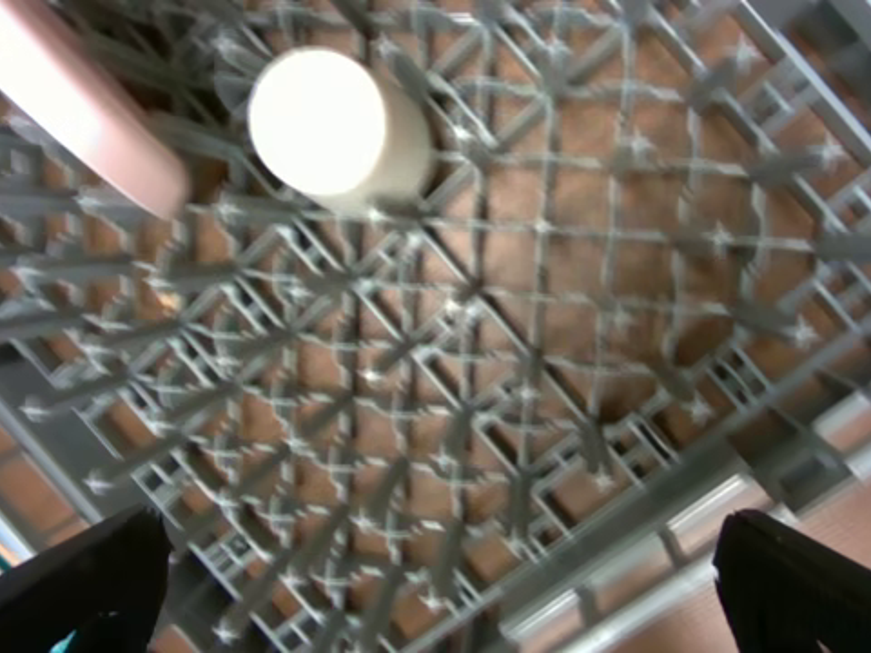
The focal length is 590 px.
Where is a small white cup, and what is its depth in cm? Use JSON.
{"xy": [340, 133], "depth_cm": 24.1}
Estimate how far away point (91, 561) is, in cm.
7.5
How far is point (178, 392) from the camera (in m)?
0.381
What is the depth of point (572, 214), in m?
0.335
